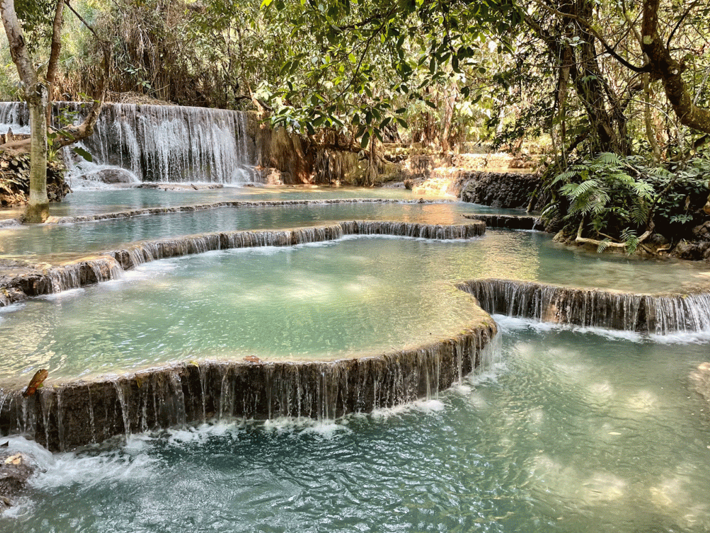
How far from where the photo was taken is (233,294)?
6295 mm

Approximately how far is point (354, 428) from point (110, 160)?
1736cm

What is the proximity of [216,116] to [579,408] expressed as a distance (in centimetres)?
1886

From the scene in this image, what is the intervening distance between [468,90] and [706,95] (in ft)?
28.3

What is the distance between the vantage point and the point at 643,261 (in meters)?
8.26

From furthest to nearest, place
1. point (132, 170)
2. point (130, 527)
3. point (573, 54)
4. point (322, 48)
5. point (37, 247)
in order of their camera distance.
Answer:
1. point (132, 170)
2. point (573, 54)
3. point (37, 247)
4. point (322, 48)
5. point (130, 527)

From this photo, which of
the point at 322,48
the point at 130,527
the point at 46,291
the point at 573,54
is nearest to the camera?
the point at 130,527

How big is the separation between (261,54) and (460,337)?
16544 millimetres

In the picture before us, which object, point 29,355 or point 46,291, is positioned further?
point 46,291

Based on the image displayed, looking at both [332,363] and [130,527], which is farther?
[332,363]

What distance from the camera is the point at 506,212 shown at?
13632mm

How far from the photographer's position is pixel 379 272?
7.37 meters

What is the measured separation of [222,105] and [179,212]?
1371cm

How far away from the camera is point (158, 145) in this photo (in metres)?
19.1

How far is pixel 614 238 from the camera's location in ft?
30.1

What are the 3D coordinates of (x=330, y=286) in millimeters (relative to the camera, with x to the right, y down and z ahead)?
(-307, 257, 6643)

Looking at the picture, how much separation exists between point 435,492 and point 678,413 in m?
2.46

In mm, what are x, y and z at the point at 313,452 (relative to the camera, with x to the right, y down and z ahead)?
(-308, 1395, 3900)

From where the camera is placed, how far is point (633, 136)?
11.1 metres

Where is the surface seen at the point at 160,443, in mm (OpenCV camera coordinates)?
(-1479, 1346, 3982)

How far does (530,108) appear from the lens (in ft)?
36.9

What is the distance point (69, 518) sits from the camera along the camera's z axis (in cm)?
323
